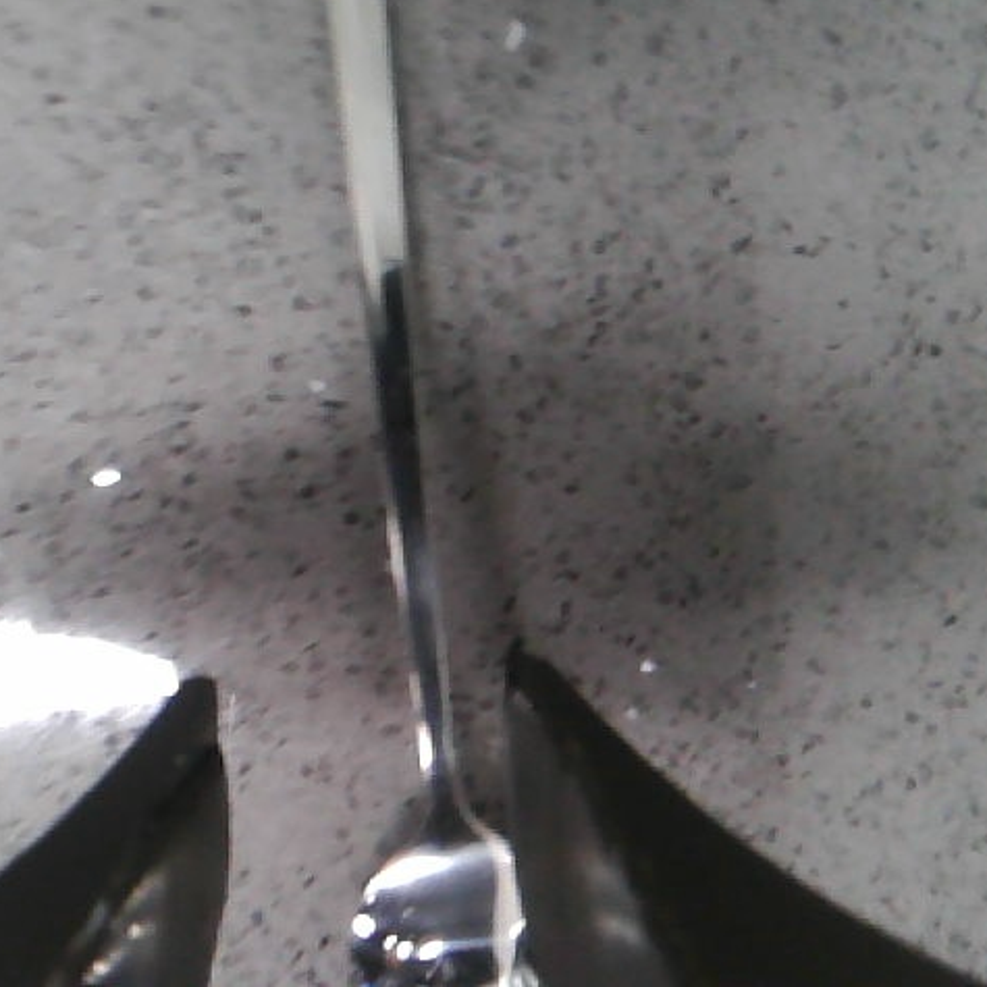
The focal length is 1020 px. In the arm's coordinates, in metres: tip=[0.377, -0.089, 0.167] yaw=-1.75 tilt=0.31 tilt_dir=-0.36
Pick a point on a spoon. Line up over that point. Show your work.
Spoon: at (395, 468)
Where the gripper would land: (349, 634)
Offset right in the picture ≈ 0.008 m
Offset up in the picture ≈ 0.028 m
Picture right, in the arm's axes = (cos(yaw), sin(yaw)) = (cos(-1.75), sin(-1.75)) = (-0.178, -0.984)
Picture up, in the arm's axes = (-sin(yaw), cos(yaw)) = (0.984, -0.178)
Move = offset right * picture right + offset up * picture up = 0.008 * (-0.178, -0.984) + 0.028 * (0.984, -0.178) = (0.026, -0.013) m
Target = tip + move = (0.377, -0.089) + (0.026, -0.013) = (0.403, -0.102) m
Length of the move = sqrt(0.026^2 + (-0.013)^2) = 0.029 m
Lined up to begin with (within 0.02 m)? 0.029 >= 0.02, so no
